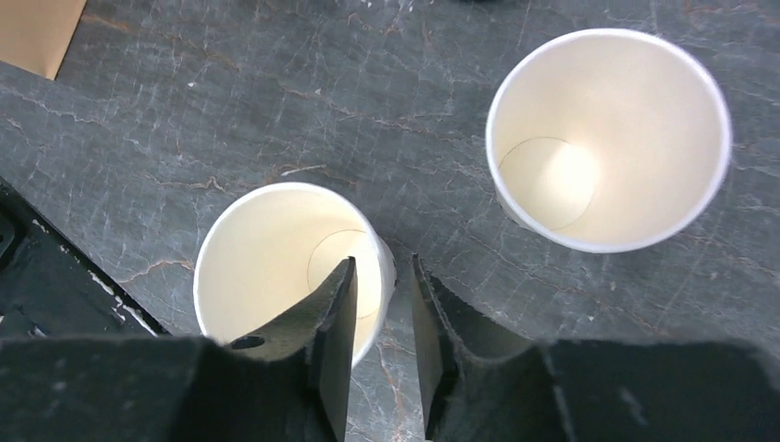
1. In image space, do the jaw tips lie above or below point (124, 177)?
below
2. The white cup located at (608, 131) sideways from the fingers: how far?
right by 0.118 m
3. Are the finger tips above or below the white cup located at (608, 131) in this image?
below
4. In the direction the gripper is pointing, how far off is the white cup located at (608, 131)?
approximately 0.088 m
